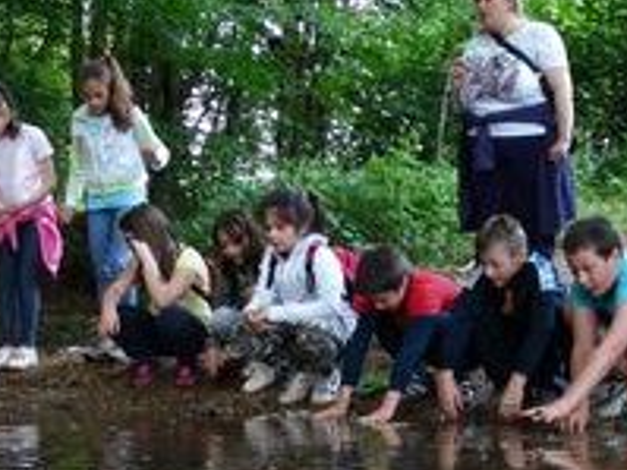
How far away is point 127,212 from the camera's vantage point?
8.34 meters

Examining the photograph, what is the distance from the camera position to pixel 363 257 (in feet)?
23.8

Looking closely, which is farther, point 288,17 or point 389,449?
point 288,17

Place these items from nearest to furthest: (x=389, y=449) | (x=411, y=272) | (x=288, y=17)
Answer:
(x=389, y=449), (x=411, y=272), (x=288, y=17)

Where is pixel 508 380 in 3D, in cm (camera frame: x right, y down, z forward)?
(98, 73, 713)

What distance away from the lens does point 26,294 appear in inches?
349

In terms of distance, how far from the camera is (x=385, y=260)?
7127mm

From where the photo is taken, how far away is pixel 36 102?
12233mm

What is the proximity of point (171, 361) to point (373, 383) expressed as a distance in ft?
3.92

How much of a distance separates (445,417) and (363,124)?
12736 millimetres

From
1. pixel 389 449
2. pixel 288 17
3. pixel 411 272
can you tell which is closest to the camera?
pixel 389 449

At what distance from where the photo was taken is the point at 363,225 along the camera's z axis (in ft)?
42.9

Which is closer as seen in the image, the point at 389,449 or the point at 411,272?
the point at 389,449

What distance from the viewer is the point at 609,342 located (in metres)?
6.47

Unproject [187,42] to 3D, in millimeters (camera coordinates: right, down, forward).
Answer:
(-1002, -1545, 11872)

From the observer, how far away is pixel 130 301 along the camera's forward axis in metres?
8.46

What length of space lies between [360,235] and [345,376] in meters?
5.66

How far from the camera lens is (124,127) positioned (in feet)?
28.4

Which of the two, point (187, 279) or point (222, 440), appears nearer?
point (222, 440)

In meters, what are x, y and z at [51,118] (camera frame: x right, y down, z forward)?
(-2.17, -0.96, 12.34)

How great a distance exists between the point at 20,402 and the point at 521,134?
308cm

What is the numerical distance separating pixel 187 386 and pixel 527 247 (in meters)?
2.24

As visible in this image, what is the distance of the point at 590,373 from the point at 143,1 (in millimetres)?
6286
